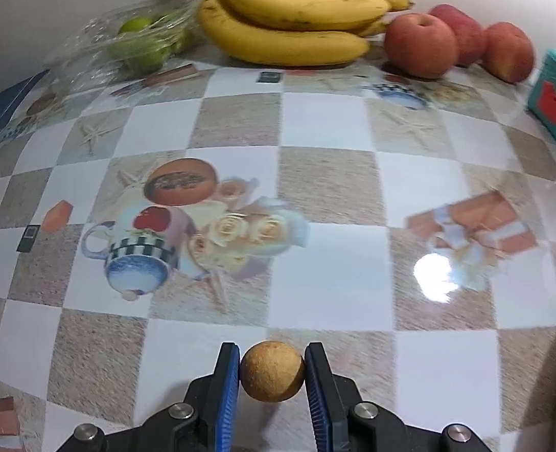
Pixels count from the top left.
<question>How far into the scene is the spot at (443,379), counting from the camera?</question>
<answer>13.1 cm.</answer>
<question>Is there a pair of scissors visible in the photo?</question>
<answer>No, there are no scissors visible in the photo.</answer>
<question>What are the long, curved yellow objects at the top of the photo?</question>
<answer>The long, curved yellow objects are bananas.</answer>
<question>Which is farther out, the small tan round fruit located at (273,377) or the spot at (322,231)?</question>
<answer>The spot at (322,231).</answer>
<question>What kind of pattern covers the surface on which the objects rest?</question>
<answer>A checkered pattern with printed pictures.</answer>
